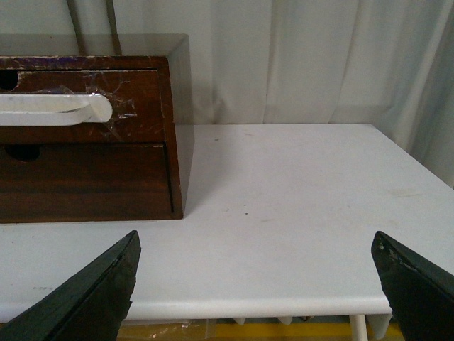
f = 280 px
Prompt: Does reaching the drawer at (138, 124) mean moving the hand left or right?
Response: Left

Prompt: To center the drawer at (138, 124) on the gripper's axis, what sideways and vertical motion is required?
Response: 108 millimetres to the left; 41 millimetres down

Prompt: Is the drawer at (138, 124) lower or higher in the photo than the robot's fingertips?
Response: Higher

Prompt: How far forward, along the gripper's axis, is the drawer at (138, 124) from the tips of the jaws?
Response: Roughly 224 millimetres

